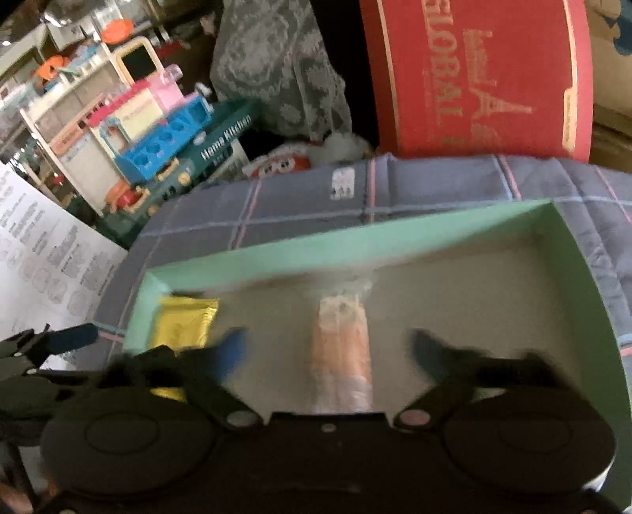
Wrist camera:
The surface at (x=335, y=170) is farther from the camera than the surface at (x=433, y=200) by 6.5 cm.
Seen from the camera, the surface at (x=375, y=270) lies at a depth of 24.7 cm.
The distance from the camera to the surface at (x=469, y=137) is 35.7 cm.
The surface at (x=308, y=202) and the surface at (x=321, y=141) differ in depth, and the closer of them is the surface at (x=308, y=202).
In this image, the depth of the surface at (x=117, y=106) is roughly 52.3 cm.
